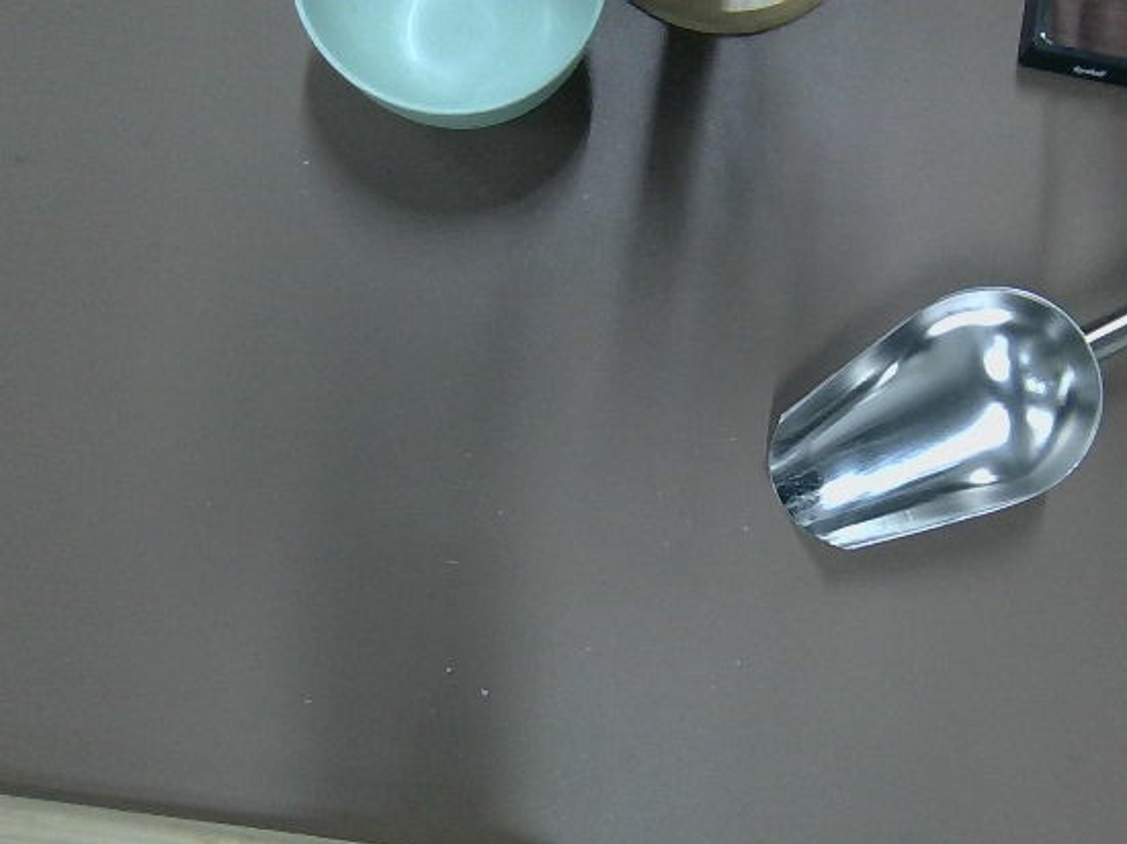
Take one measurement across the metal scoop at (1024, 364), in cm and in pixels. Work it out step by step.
Real size ≈ 8.9 cm
Opposite edges: (999, 287), (1062, 477)
Apparent size = √((1062 − 999)² + (477 − 287)²) = 200 px
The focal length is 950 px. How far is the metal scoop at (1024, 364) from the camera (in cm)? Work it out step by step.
Depth = focal length × real size / apparent size = 950 × 8.9 / 200 = 42.3 cm
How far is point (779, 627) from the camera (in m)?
0.446
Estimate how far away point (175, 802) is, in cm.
42.2
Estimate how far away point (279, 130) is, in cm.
44.7
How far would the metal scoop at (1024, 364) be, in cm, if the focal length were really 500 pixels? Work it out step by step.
Depth = focal length × real size / apparent size = 500 × 8.9 / 200 = 22.2 cm
